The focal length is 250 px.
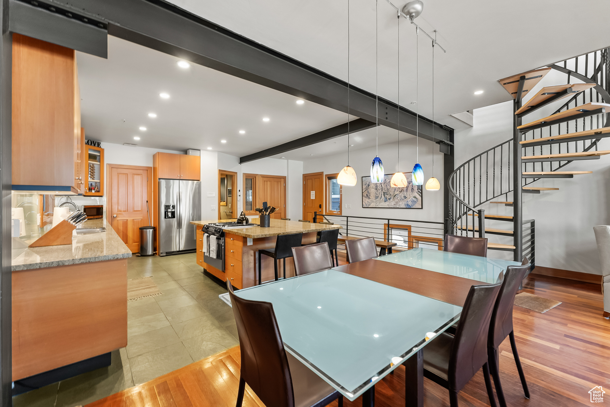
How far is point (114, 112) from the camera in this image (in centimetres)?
376

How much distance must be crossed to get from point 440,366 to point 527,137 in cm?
485

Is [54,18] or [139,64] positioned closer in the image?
[54,18]

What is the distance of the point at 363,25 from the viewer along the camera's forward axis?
193 cm

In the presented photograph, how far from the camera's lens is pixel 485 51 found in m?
2.26

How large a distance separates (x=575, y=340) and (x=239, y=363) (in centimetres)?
294

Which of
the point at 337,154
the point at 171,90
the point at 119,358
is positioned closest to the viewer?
the point at 119,358

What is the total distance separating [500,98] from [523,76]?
0.60 m

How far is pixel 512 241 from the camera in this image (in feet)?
15.1

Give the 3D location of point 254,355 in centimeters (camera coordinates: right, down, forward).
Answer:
(-21, 64, 105)

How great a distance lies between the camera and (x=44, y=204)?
3461 mm

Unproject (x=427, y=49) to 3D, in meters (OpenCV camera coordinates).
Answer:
(1.09, -1.37, 2.23)

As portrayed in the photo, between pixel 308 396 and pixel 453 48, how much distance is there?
110 inches

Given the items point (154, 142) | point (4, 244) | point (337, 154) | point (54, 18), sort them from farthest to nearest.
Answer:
point (337, 154) → point (154, 142) → point (54, 18) → point (4, 244)

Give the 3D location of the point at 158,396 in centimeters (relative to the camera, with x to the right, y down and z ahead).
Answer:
(-95, 125, 162)

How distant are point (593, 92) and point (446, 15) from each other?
3.58 meters

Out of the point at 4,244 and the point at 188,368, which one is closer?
the point at 4,244

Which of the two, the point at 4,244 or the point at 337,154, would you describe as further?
the point at 337,154

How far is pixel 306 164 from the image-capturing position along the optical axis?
8.52 metres

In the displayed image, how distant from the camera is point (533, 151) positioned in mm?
3938

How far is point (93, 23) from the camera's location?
5.25ft

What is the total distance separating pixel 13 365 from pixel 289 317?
180 centimetres

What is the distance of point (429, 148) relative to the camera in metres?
5.49
